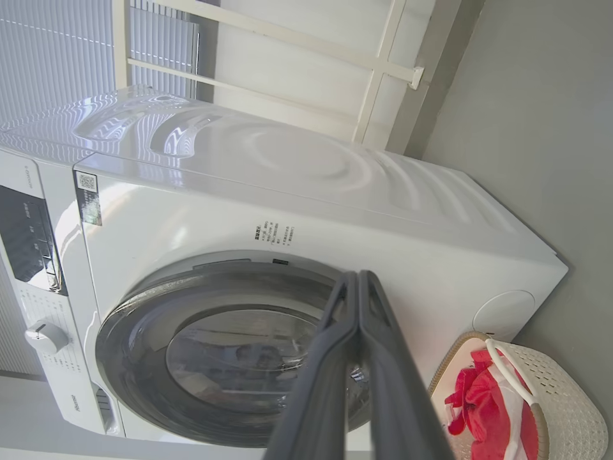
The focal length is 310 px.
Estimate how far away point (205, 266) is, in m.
0.357
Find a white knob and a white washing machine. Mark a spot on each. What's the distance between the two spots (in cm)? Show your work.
White knob: at (46, 337), depth ~ 41.6 cm
White washing machine: at (185, 214), depth ~ 34.7 cm
Offset in the image plane ~ 29.7 cm
Depth offset = 41.6 - 34.7 = 6.9 cm
Straight-line distance = sqrt(offset in the image plane**2 + depth offset**2) = sqrt(29.7**2 + 6.9**2) = 30.5 cm
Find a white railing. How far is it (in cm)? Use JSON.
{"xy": [384, 68], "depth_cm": 93.4}
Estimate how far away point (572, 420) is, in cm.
34.3
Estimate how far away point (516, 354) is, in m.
0.413
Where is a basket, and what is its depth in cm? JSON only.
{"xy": [571, 425], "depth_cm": 33.7}
